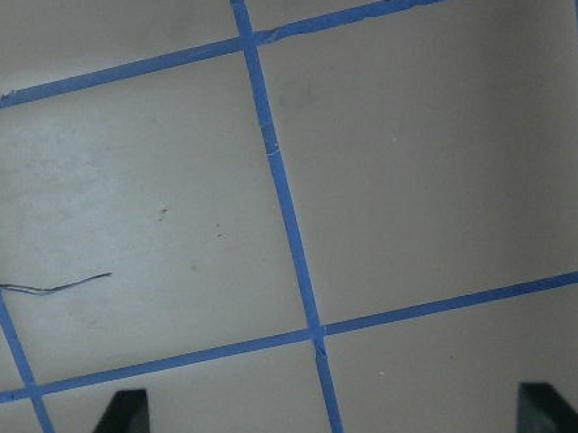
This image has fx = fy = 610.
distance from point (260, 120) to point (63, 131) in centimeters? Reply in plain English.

distance from point (260, 120) to point (63, 131) is roughly 14.9 cm

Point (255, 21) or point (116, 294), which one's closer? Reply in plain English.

Point (116, 294) and point (255, 21) differ in depth, and the closer of them is point (255, 21).

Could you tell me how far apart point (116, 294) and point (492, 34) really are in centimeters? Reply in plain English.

The distance separating point (116, 294) and point (492, 34) is roughly 35.4 cm.

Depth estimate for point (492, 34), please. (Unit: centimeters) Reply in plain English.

Seen from the camera, point (492, 34) lies at a depth of 43.4 cm.

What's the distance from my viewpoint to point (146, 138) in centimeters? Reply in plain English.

Along the camera's viewing axis, point (146, 138) is 45.7 cm out.

